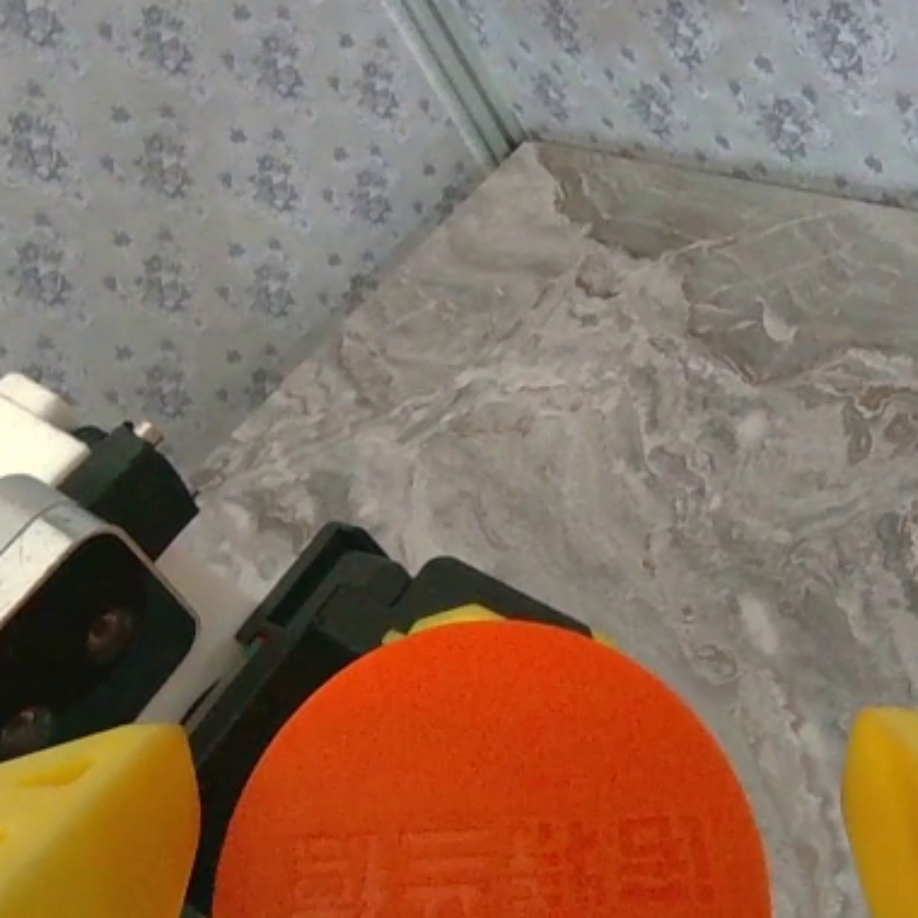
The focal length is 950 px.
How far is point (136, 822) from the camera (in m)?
0.08
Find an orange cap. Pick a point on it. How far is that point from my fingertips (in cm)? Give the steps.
Where the fingertips would meet: pixel (518, 761), depth ≈ 9.3 cm
Orange cap: pixel (491, 803), depth ≈ 8.5 cm
Forward = object depth − fingertip depth = 8.5 − 9.3 = -0.8 cm
Right of the fingertips ≈ -0.3 cm
Down from the fingertips ≈ 0.1 cm
Total distance = √(forward² + right² + down²) = √((-0.8)² + (-0.3)² + 0.1²) = 0.9 cm
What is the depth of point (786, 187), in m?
0.60
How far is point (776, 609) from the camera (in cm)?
41.3
